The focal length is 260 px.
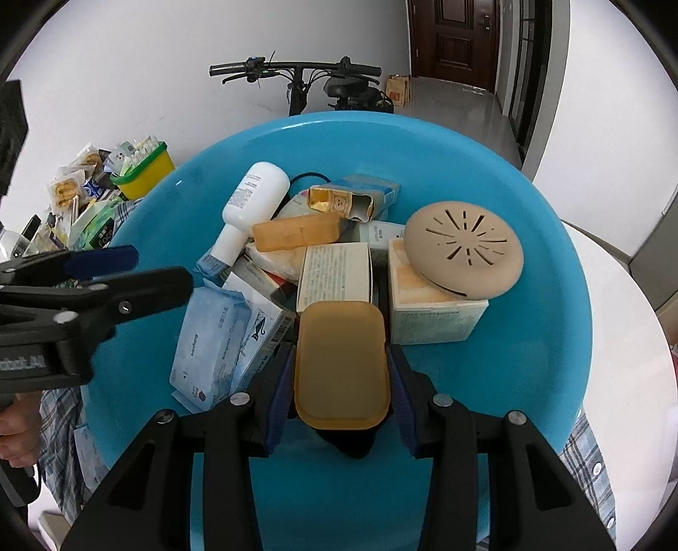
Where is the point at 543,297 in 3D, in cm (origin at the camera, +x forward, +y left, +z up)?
(11.4, -11.6, -0.8)

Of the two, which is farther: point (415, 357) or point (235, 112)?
point (235, 112)

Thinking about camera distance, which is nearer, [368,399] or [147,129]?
[368,399]

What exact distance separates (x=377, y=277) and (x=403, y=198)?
0.10m

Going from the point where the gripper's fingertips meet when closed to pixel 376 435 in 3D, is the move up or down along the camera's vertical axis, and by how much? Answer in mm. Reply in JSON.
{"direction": "down", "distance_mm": 58}

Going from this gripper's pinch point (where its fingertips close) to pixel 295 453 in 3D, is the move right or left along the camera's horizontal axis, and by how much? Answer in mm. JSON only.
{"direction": "left", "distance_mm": 29}

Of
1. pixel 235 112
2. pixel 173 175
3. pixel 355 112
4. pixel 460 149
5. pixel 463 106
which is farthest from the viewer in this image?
pixel 463 106

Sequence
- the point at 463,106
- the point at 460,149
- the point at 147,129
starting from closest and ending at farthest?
1. the point at 460,149
2. the point at 147,129
3. the point at 463,106

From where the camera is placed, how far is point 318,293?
0.15 m

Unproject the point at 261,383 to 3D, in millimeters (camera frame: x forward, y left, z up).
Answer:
(85, 27, -36)

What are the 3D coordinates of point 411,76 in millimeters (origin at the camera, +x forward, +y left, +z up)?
(2739, -1049, 2957)

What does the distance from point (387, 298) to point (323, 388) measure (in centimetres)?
8.7

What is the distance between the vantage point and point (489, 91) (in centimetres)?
240.1

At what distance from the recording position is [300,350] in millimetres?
117

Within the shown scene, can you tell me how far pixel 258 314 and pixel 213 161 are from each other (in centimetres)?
16.5

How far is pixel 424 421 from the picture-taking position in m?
0.07

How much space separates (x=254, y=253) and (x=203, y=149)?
0.82m

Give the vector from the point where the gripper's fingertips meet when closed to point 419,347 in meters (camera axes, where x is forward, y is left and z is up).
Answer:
(0.057, -0.060, -0.012)

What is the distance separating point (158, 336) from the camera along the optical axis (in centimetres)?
17.2

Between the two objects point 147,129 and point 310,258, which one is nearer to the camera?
point 310,258

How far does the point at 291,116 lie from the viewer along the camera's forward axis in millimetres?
231

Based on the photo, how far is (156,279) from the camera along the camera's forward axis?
0.291 ft

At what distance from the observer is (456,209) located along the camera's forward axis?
0.529 ft

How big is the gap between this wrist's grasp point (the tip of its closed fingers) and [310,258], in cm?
6.6

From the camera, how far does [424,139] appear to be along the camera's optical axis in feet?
0.64

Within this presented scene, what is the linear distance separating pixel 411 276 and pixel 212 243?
7.74 inches

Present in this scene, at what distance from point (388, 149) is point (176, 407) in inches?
11.01
